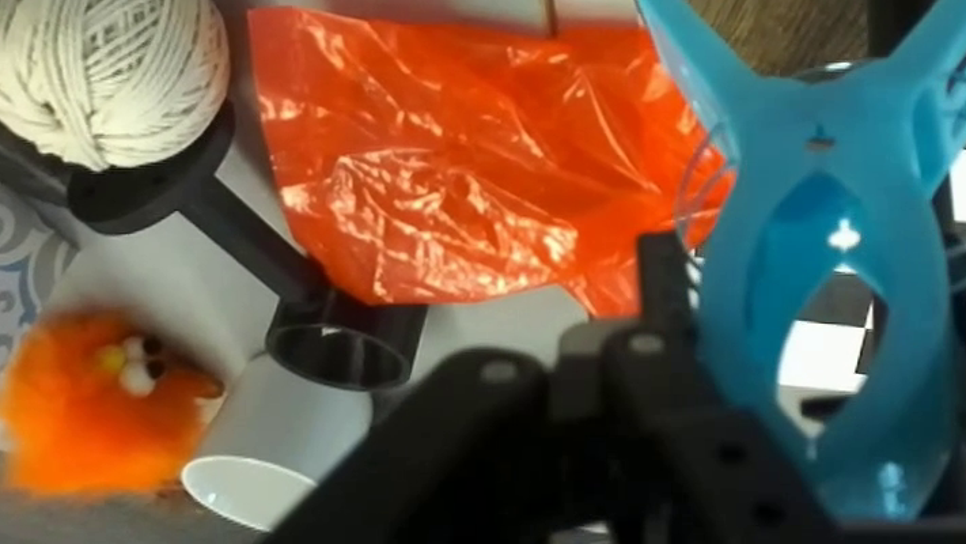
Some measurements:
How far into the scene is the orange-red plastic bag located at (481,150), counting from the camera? About 14.9in from the camera.
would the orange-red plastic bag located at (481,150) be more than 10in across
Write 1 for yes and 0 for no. 0
